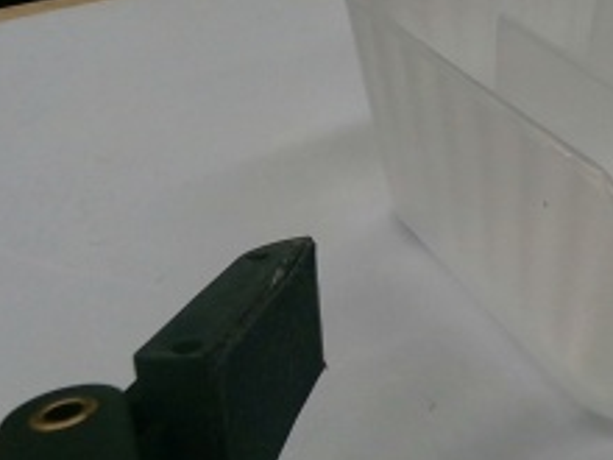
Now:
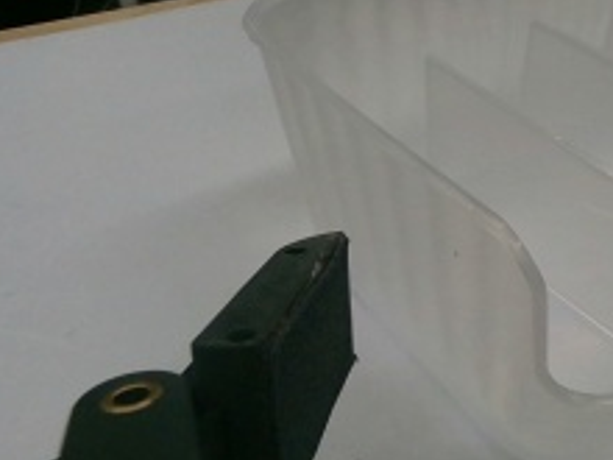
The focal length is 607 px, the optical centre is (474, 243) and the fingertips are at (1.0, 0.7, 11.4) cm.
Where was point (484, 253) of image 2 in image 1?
[577, 202]
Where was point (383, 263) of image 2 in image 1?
[461, 217]
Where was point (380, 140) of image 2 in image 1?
[472, 91]
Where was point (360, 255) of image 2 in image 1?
[436, 208]
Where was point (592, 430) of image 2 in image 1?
out of view
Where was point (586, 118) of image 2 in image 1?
out of view
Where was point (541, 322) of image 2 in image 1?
out of view
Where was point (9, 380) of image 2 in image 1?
[108, 320]
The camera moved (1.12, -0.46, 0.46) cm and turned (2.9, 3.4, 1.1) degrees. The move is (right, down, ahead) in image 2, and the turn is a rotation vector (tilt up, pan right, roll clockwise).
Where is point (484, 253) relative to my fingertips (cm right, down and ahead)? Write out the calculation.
Same point in image 1: (577, 202)
Lens distortion: small
Without the rotation = (577, 202) rotated by (-2.9, -3.4, -1.1) degrees = (540, 231)
Shift in x = 540 - 484 = 56 px
Pixels from centre = 540 - 474 = 66 px
Depth = (focal length × move right - pixels from centre × move ahead) / shift = (607 × 1.12 - 66 × 0.46) / 56 = (679.84 - 30.36) / 56 = 649.48 / 56 = 11.6 cm
Right of the camera = (x - centre x) × depth / focal length = (484 - 474) × 11.6 / 607 = 0.2 cm
Down from the camera = (y - centre y) × depth / focal length = (253 - 243) × 11.6 / 607 = 0.2 cm
From the fingertips = (right, down, depth) - fingertips = (0.2, 0.2, 11.6) - (1.0, 0.7, 11.4) = (-0.8, -0.5, 0.2) cm
Between the fingers? yes
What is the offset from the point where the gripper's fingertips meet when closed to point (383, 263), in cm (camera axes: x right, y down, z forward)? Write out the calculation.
Same point in image 1: (461, 217)
Lens distortion: small
Without the rotation = (461, 217) rotated by (-2.9, -3.4, -1.1) degrees = (425, 248)
Shift in x = 425 - 383 = 42 px
Pixels from centre = 425 - 474 = -49 px
Depth = (focal length × move right - pixels from centre × move ahead) / shift = (607 × 1.12 - (-49) × 0.46) / 42 = (679.84 - (-22.54)) / 42 = 702.38 / 42 = 16.7 cm
Right of the camera = (x - centre x) × depth / focal length = (383 - 474) × 16.7 / 607 = -2.5 cm
Down from the camera = (y - centre y) × depth / focal length = (263 - 243) × 16.7 / 607 = 0.6 cm
From the fingertips = (right, down, depth) - fingertips = (-2.5, 0.6, 16.7) - (1.0, 0.7, 11.4) = (-3.5, -0.1, 5.3) cm
Between the fingers? no
